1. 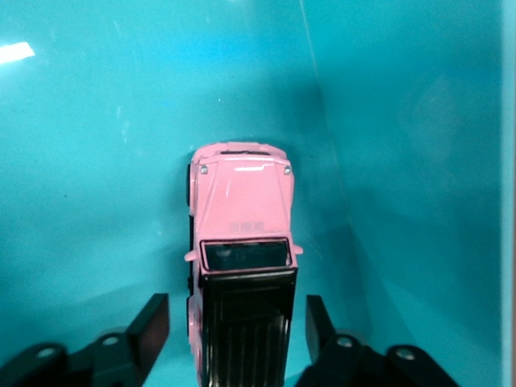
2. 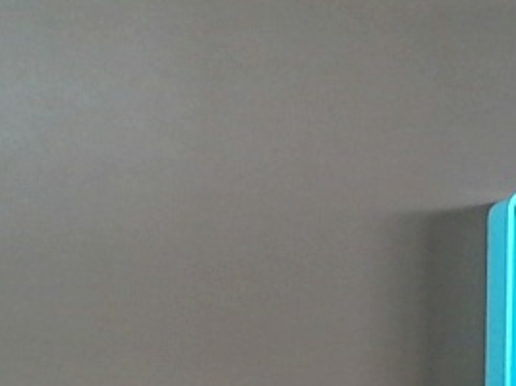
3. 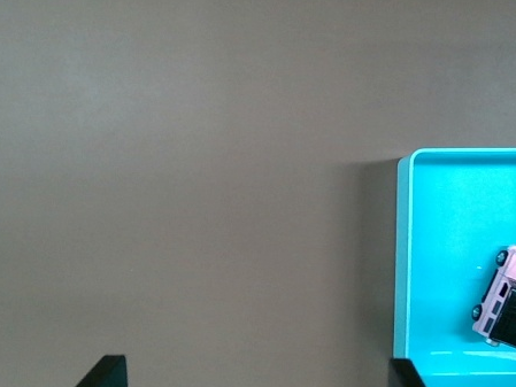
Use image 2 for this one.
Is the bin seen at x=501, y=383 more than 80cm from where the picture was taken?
no

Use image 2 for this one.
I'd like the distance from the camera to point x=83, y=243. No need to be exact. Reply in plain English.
The distance between the camera and point x=83, y=243 comes out to 55cm.

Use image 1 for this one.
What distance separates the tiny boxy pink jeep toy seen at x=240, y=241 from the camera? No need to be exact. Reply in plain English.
Relative to the camera, the tiny boxy pink jeep toy seen at x=240, y=241 sits at a depth of 14cm.

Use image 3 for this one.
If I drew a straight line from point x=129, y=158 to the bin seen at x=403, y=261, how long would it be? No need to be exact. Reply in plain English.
A string stretched from point x=129, y=158 to the bin seen at x=403, y=261 would measure 34cm.

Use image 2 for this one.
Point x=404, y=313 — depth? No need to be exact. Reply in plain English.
The depth of point x=404, y=313 is 53cm.

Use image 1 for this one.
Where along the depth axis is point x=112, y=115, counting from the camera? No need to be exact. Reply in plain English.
The estimated depth of point x=112, y=115 from the camera is 15cm.

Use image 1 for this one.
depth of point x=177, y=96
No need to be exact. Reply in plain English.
Measured from the camera, point x=177, y=96 is 15cm away.

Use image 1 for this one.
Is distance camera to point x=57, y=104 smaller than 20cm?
yes

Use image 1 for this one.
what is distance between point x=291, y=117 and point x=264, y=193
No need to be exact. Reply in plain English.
A string stretched from point x=291, y=117 to point x=264, y=193 would measure 5cm.

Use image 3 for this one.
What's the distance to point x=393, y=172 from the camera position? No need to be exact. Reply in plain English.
Looking through the camera, point x=393, y=172 is about 52cm away.

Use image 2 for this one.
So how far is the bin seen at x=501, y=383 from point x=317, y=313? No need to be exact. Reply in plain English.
A string stretched from the bin seen at x=501, y=383 to point x=317, y=313 would measure 15cm.

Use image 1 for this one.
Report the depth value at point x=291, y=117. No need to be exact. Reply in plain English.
In camera coordinates, point x=291, y=117 has a depth of 17cm.

